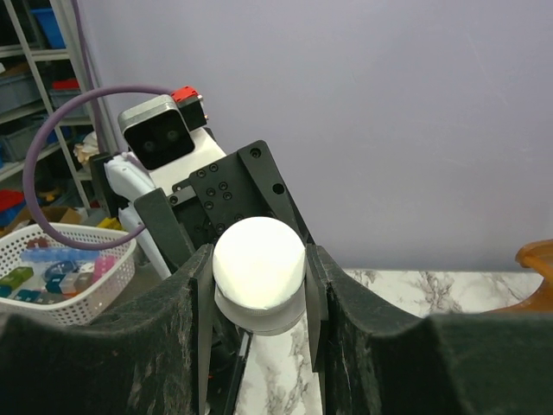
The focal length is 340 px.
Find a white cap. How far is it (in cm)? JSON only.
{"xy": [260, 252], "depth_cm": 13.8}
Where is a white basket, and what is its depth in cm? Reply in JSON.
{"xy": [78, 310], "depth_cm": 61.8}
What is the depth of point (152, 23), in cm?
58.2
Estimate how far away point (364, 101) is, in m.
0.60
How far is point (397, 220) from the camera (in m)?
0.72
